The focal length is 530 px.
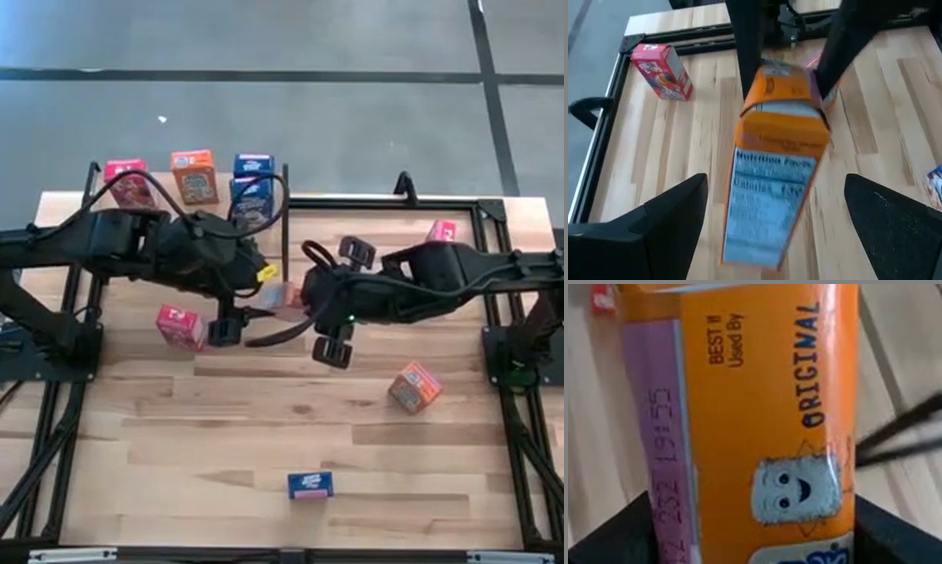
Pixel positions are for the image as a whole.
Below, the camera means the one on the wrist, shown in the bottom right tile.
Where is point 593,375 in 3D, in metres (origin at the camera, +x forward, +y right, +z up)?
(0.430, -0.134, 0.041)

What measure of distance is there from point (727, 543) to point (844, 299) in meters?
0.042

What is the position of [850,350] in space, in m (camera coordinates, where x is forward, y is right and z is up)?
(0.083, 0.014, 0.011)

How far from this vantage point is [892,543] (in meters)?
0.081

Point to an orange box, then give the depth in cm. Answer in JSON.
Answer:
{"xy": [744, 451], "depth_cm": 8.1}

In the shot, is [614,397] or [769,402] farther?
[614,397]

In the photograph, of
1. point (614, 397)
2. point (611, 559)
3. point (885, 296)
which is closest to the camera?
point (611, 559)

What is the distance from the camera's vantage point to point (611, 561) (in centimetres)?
7.2

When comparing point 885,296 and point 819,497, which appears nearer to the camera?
point 819,497

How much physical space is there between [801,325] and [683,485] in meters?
0.030

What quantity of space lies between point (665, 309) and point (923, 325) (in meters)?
0.301

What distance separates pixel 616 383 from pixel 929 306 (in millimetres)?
244

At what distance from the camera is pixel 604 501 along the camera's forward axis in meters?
0.402

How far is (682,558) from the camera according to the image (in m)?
0.085

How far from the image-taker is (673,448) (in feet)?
0.264

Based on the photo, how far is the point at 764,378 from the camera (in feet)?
0.257

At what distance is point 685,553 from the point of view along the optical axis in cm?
8.5

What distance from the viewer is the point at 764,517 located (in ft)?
0.274
